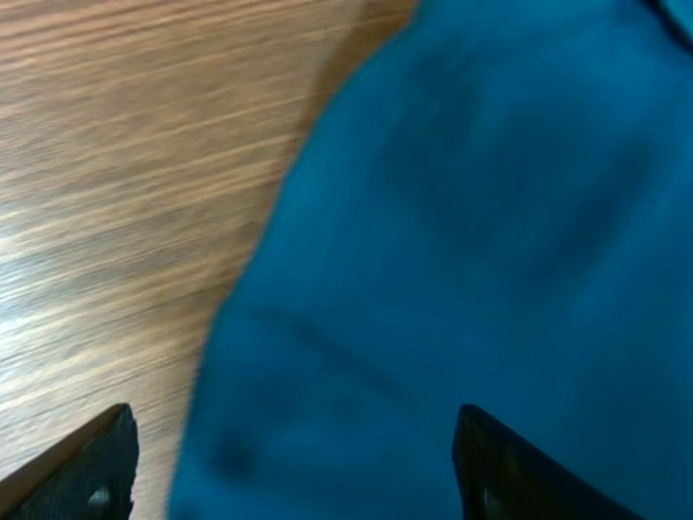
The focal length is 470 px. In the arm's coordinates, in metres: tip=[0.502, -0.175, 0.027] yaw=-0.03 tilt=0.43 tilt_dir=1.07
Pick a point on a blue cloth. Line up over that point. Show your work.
Blue cloth: pixel (506, 266)
Going straight down, the gripper lands at: (269, 372)
Gap right in the image ≈ 0.072 m
Gap up in the image ≈ 0.028 m
Image right, in the arm's axes = (cos(yaw), sin(yaw)) = (cos(-0.03), sin(-0.03)) = (1.000, -0.030)
Image up, in the arm's axes = (-sin(yaw), cos(yaw)) = (0.030, 1.000)
Move = gap right × image right + gap up × image up = 0.072 × (1.000, -0.030) + 0.028 × (0.030, 1.000) = (0.073, 0.026) m
Target = tip + move = (0.502, -0.175) + (0.073, 0.026) = (0.575, -0.149) m
Distance to move = √(0.073² + 0.026²) = 0.077 m
Lined up to begin with (within 0.02 m)? 0.077 ≥ 0.02, so no
